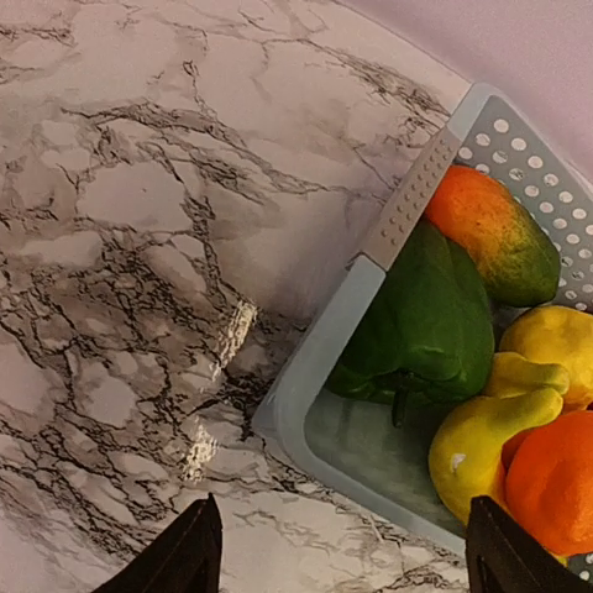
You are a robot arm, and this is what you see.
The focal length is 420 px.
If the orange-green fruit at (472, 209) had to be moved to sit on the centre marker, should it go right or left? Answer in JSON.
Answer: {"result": "left"}
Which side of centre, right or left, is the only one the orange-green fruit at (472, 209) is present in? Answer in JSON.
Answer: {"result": "right"}
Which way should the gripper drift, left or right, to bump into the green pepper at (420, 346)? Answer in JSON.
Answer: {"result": "right"}
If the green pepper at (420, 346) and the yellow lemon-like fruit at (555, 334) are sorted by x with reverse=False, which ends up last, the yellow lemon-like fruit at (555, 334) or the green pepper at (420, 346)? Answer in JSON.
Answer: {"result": "the yellow lemon-like fruit"}
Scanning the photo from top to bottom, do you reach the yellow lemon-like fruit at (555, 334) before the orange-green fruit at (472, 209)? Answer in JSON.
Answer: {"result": "no"}
